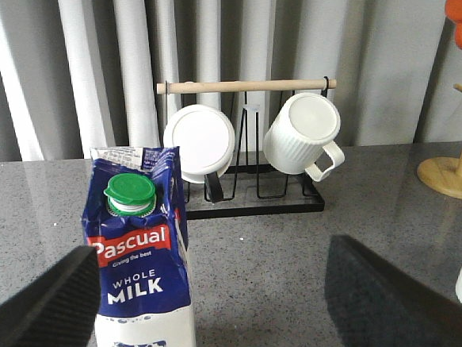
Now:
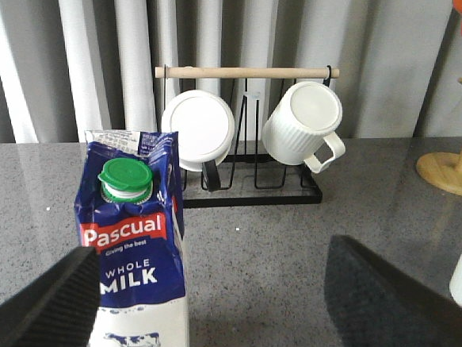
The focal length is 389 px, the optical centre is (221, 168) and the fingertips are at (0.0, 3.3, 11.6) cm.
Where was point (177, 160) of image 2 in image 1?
[179, 174]
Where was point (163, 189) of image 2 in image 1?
[166, 202]
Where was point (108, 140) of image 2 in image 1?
[112, 156]
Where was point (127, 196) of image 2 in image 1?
[132, 209]
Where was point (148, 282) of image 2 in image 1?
[154, 291]
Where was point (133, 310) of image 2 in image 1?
[140, 319]
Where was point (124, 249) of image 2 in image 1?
[130, 261]
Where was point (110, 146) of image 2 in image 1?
[115, 162]
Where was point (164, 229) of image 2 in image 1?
[168, 240]
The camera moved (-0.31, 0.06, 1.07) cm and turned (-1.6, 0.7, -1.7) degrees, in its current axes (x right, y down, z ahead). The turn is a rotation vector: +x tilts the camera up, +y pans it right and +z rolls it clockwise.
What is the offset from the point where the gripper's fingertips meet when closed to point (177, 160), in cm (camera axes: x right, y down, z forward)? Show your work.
Match in image 1: (179, 174)
Lens distortion: small
With the camera's turn undone = (179, 174) rotated by (1.6, -0.7, 1.7) degrees = (174, 162)
Shift in x = 174 − 177 = -3 px, too small to triangulate
Depth ≈ 28.1 cm
Right of the camera = (x − centre x) × depth ÷ focal length = (177 − 221) × 28.1 ÷ 389 = -3.2 cm
Down from the camera = (y − centre y) × depth ÷ focal length = (160 − 168) × 28.1 ÷ 389 = -0.6 cm
From the fingertips = (right, down, depth) − fingertips = (-3.2, -0.6, 28.1) − (0.0, 3.3, 11.6) = (-3.2, -3.9, 16.5) cm
Would closing now pinch that exact spot? no
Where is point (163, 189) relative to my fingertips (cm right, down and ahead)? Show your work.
Match in image 1: (166, 202)
Lens distortion: small
With the camera's turn undone = (166, 202) rotated by (1.6, -0.7, 1.7) degrees = (160, 189)
Shift in x = 160 − 163 = -3 px, too small to triangulate
Depth ≈ 23.9 cm
Right of the camera = (x − centre x) × depth ÷ focal length = (163 − 221) × 23.9 ÷ 389 = -3.6 cm
Down from the camera = (y − centre y) × depth ÷ focal length = (189 − 168) × 23.9 ÷ 389 = 1.3 cm
From the fingertips = (right, down, depth) − fingertips = (-3.6, 1.3, 23.9) − (0.0, 3.3, 11.6) = (-3.6, -2.0, 12.3) cm
Would closing now pinch that exact spot? no
